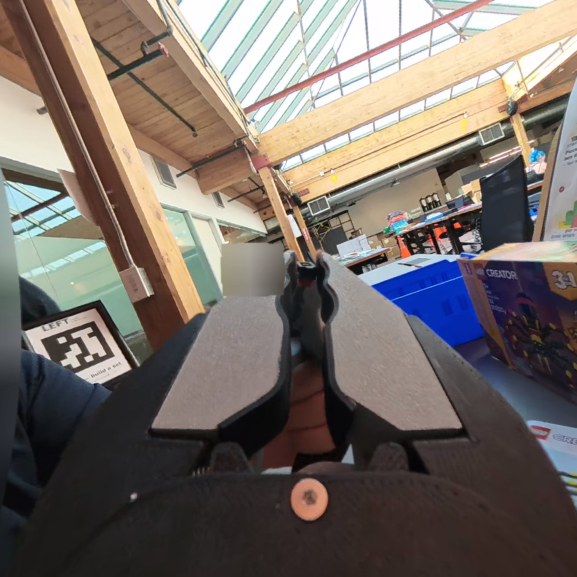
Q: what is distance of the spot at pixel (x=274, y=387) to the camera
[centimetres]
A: 7.3
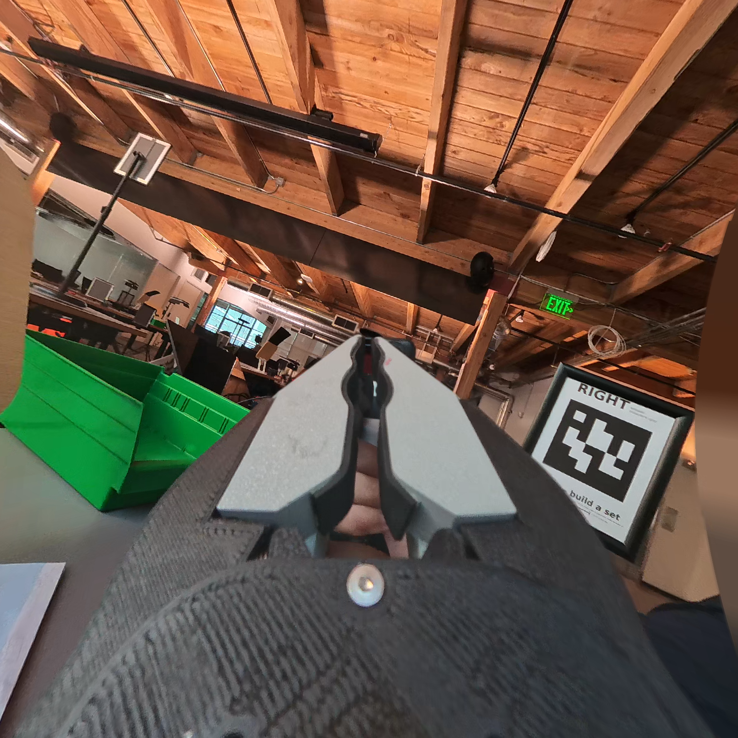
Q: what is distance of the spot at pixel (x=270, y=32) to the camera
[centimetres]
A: 260.1
